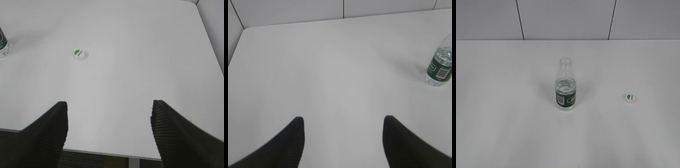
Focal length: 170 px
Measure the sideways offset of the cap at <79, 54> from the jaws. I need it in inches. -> Should be 3.0 inches left.
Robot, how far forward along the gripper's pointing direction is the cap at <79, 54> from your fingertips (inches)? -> Close to 13.3 inches.
